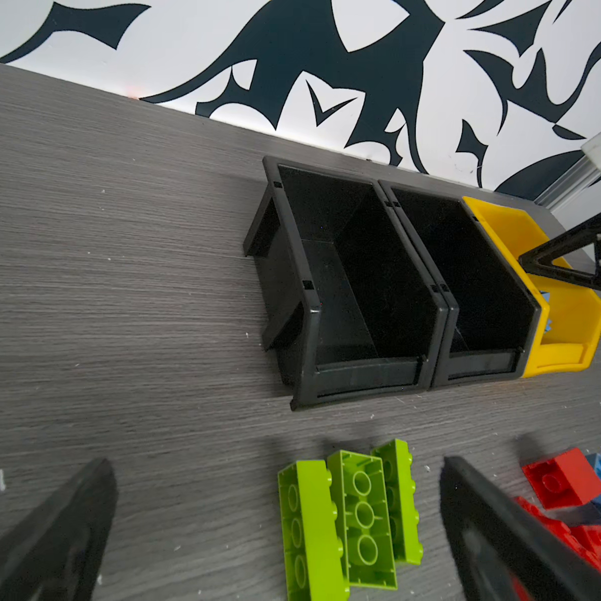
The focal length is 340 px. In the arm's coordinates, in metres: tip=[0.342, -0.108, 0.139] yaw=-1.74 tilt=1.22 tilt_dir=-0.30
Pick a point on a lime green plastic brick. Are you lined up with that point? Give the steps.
Lime green plastic brick: pixel (313, 545)
Going straight down, the gripper lands at: (190, 541)
Error right in the image ≈ 0.058 m
Error up in the image ≈ -0.003 m
Image right, in the arm's axes = (cos(yaw), sin(yaw)) = (cos(-1.74), sin(-1.74)) = (-0.168, -0.986)
Image up, in the arm's axes = (-sin(yaw), cos(yaw)) = (0.986, -0.168)
Move = error right × image right + error up × image up = 0.058 × (-0.168, -0.986) + (-0.003) × (0.986, -0.168) = (-0.013, -0.057) m
Target = tip + move = (0.342, -0.108) + (-0.013, -0.057) = (0.329, -0.165) m
Distance to move = √((-0.013)² + (-0.057)²) = 0.058 m
Lined up (within 0.02 m)? 0.058 ≥ 0.02, so no
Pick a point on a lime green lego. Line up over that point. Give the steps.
Lime green lego: pixel (396, 458)
Going straight down, the gripper lands at: (190, 541)
Error right in the image ≈ 0.122 m
Error up in the image ≈ 0.043 m
Image right, in the arm's axes = (cos(yaw), sin(yaw)) = (cos(-1.74), sin(-1.74)) = (-0.168, -0.986)
Image up, in the arm's axes = (-sin(yaw), cos(yaw)) = (0.986, -0.168)
Move = error right × image right + error up × image up = 0.122 × (-0.168, -0.986) + 0.043 × (0.986, -0.168) = (0.022, -0.128) m
Target = tip + move = (0.342, -0.108) + (0.022, -0.128) = (0.364, -0.236) m
Distance to move = √(0.022² + (-0.128)²) = 0.130 m
Lined up already (within 0.02 m)? 0.130 ≥ 0.02, so no
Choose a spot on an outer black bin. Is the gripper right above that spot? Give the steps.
Outer black bin: pixel (356, 305)
Going straight down, the gripper lands at: (190, 541)
Error right in the image ≈ 0.133 m
Error up in the image ≈ 0.184 m
Image right, in the arm's axes = (cos(yaw), sin(yaw)) = (cos(-1.74), sin(-1.74)) = (-0.168, -0.986)
Image up, in the arm's axes = (-sin(yaw), cos(yaw)) = (0.986, -0.168)
Move = error right × image right + error up × image up = 0.133 × (-0.168, -0.986) + 0.184 × (0.986, -0.168) = (0.159, -0.162) m
Target = tip + move = (0.342, -0.108) + (0.159, -0.162) = (0.501, -0.270) m
Distance to move = √(0.159² + (-0.162)²) = 0.227 m
Lined up (within 0.02 m)? 0.227 ≥ 0.02, so no
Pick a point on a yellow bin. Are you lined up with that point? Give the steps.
Yellow bin: pixel (563, 347)
Going straight down, the gripper lands at: (190, 541)
Error right in the image ≈ 0.349 m
Error up in the image ≈ 0.163 m
Image right, in the arm's axes = (cos(yaw), sin(yaw)) = (cos(-1.74), sin(-1.74)) = (-0.168, -0.986)
Image up, in the arm's axes = (-sin(yaw), cos(yaw)) = (0.986, -0.168)
Move = error right × image right + error up × image up = 0.349 × (-0.168, -0.986) + 0.163 × (0.986, -0.168) = (0.102, -0.371) m
Target = tip + move = (0.342, -0.108) + (0.102, -0.371) = (0.444, -0.479) m
Distance to move = √(0.102² + (-0.371)²) = 0.385 m
Lined up (within 0.02 m)? 0.385 ≥ 0.02, so no
